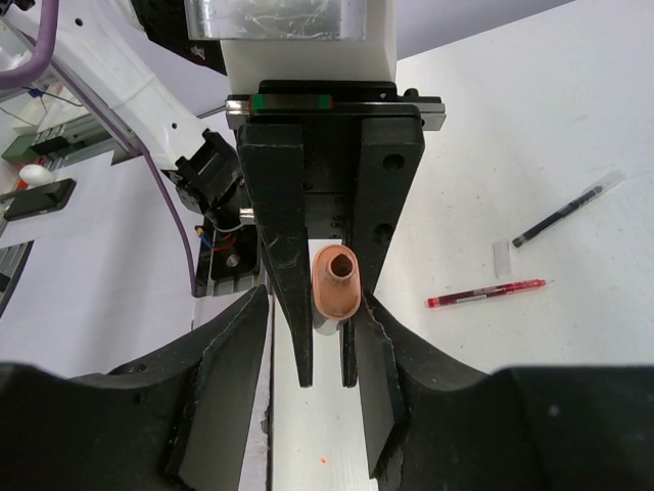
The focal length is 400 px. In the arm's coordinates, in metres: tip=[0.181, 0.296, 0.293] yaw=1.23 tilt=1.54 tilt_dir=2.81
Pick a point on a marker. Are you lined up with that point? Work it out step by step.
Marker: at (614, 178)
Where the gripper would land, going straight down: (409, 448)
Error right in the picture: about 0.258 m
Error up in the picture: about 0.255 m
Picture right, in the arm's axes = (cos(yaw), sin(yaw)) = (cos(1.23), sin(1.23)) = (0.334, 0.942)
Picture up, in the arm's axes = (-sin(yaw), cos(yaw)) = (-0.942, 0.334)
Move = error right * picture right + error up * picture up = 0.258 * (0.334, 0.942) + 0.255 * (-0.942, 0.334) = (-0.154, 0.328) m
Goal = tip + move = (0.181, 0.296) + (-0.154, 0.328) = (0.027, 0.624) m
Length of the move = sqrt((-0.154)^2 + 0.328^2) = 0.362 m
Lined up (within 0.02 m)? 0.362 >= 0.02, so no
